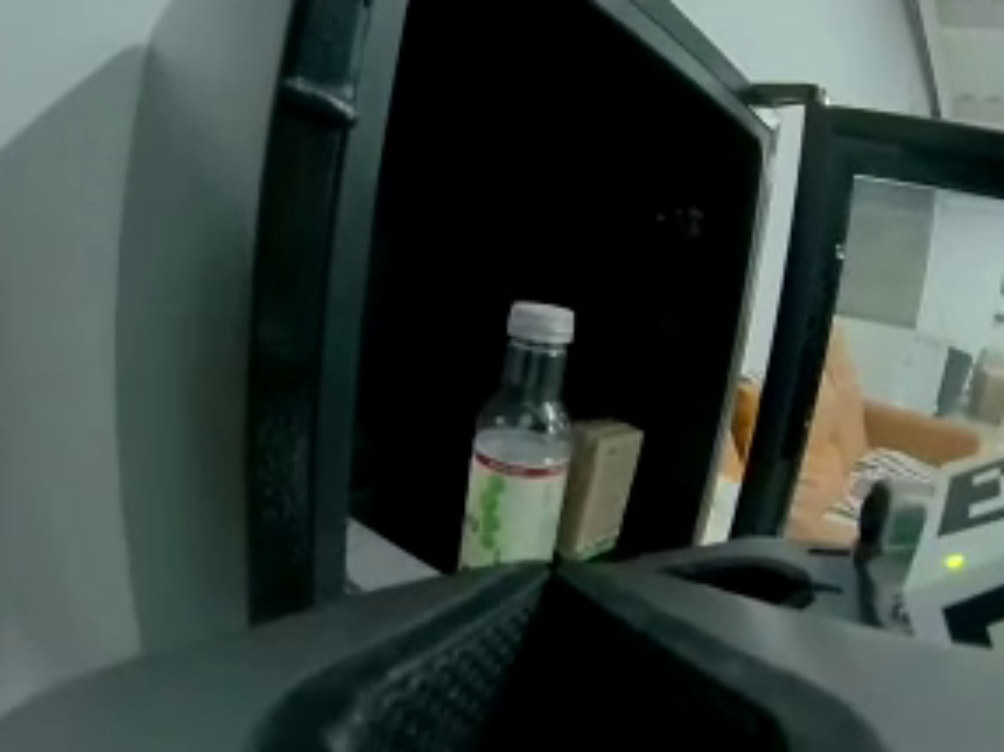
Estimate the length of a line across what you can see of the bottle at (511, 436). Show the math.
Physical span ≈ 5.7 cm
Endpoints: (477, 432), (568, 444)
Span in pixels = √((568 − 477)² + (444 − 432)²) = 92 px
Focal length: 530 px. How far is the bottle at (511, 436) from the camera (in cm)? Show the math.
Depth = focal length × physical span / span in pixels = 530 × 5.7 / 92 = 32.8 cm
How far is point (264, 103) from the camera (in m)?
0.13
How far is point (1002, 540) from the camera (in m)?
0.09
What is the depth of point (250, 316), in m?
0.13
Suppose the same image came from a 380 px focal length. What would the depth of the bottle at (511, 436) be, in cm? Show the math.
Depth = focal length × physical span / span in pixels = 380 × 5.7 / 92 = 23.5 cm
